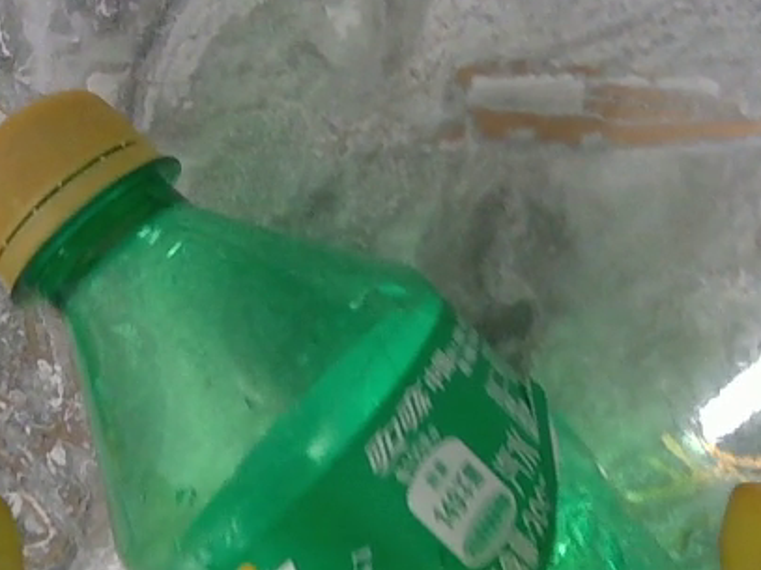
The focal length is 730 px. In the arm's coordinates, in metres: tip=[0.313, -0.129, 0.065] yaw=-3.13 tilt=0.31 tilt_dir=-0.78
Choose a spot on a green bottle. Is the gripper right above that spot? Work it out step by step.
Green bottle: at (363, 509)
Spot straight below the gripper: (371, 525)
Error right in the picture ≈ 0.001 m
Error up in the picture ≈ 0.007 m
Picture right, in the arm's axes = (cos(yaw), sin(yaw)) = (cos(-3.13), sin(-3.13)) = (-1.000, -0.012)
Picture up, in the arm's axes = (-sin(yaw), cos(yaw)) = (0.012, -1.000)
Move = error right * picture right + error up * picture up = 0.001 * (-1.000, -0.012) + 0.007 * (0.012, -1.000) = (-0.001, -0.007) m
New position = tip + move = (0.313, -0.129) + (-0.001, -0.007) = (0.312, -0.136) m
Length of the move = sqrt((-0.001)^2 + (-0.007)^2) = 0.007 m
Lined up (within 0.02 m)? 0.007 < 0.02, so yes
